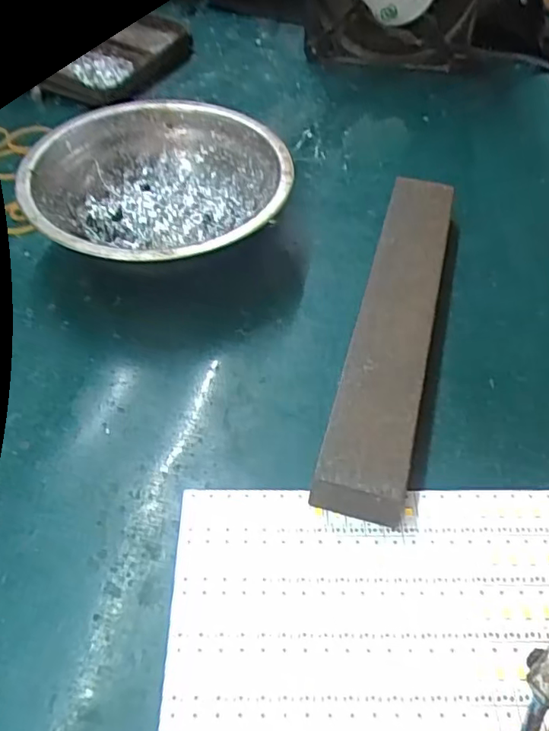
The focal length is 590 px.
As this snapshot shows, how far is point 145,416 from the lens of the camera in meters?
0.24

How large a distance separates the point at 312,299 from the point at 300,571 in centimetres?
13.3

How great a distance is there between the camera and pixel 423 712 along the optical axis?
0.17m

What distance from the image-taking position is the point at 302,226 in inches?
12.63

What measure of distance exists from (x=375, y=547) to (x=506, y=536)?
0.05 meters

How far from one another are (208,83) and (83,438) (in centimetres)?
30.4

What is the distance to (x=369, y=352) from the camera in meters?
0.24

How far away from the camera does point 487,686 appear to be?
178mm

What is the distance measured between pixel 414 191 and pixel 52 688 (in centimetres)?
27.1

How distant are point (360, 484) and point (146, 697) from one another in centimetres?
9.2

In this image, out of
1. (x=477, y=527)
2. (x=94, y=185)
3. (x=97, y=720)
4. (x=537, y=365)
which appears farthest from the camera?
(x=94, y=185)

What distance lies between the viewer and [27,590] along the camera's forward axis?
0.20 m

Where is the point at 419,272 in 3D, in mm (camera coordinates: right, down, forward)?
(66, -43, 272)

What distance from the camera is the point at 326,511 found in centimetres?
21.3

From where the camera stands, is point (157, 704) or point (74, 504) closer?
point (157, 704)

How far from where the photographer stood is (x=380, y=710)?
0.17 metres

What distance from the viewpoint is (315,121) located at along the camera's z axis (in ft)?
1.29

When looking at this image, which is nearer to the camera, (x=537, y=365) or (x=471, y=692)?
(x=471, y=692)

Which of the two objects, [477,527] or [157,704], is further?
[477,527]

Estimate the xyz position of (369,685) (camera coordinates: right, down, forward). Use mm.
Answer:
(28, 96, 179)

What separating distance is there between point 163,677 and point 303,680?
0.04m

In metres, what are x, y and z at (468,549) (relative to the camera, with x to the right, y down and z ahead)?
(0.067, 0.064, 0.206)

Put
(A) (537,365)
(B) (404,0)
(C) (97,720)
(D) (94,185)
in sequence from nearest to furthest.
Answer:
(C) (97,720), (A) (537,365), (D) (94,185), (B) (404,0)
